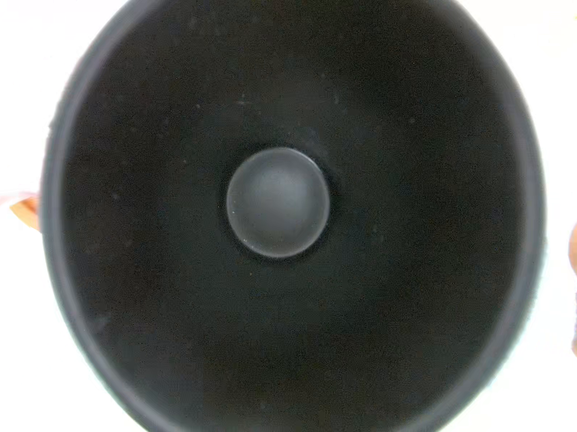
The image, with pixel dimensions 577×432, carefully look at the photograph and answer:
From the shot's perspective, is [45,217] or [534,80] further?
[534,80]

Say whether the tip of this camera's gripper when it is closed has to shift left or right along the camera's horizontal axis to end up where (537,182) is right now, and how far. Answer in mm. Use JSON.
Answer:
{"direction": "right", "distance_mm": 59}

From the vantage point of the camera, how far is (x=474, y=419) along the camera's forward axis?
0.16 meters

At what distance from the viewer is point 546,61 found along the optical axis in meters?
0.18

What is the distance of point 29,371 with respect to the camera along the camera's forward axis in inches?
5.44

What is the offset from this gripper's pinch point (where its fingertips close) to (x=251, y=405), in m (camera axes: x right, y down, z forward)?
(0.002, -0.003, -0.035)

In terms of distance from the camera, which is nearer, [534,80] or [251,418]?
[251,418]

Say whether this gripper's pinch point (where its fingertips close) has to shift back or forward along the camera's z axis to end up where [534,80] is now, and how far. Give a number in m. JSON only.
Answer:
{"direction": "forward", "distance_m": 0.084}

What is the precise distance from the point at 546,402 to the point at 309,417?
18.2 centimetres

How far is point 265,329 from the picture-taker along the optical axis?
86 millimetres

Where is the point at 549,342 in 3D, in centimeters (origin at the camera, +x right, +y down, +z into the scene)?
(14.8, 6.8, 15.9)

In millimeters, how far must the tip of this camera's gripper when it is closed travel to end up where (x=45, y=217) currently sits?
79

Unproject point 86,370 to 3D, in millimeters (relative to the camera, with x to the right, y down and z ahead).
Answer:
(-125, 90, 141)

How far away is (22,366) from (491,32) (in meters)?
0.38

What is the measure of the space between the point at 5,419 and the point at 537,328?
32.1 centimetres

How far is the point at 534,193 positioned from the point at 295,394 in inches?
2.62

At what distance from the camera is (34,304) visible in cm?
14.2

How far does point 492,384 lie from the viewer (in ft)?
0.52

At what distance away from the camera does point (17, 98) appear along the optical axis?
0.15 m

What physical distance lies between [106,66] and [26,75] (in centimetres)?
19.8

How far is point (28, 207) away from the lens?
14.0cm

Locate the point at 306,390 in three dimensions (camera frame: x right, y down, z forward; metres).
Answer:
(0.004, 0.041, 0.064)

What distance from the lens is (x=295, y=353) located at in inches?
3.02

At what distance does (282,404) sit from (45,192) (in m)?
0.07
